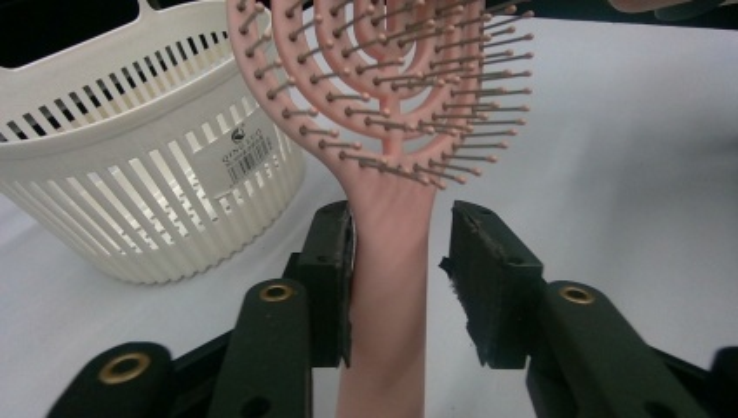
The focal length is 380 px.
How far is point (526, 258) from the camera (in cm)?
7.2
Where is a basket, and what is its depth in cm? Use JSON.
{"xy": [152, 168], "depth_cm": 15.9}
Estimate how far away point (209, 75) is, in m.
0.158
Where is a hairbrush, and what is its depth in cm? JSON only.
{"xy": [434, 47], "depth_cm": 9.2}
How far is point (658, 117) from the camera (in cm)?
27.5
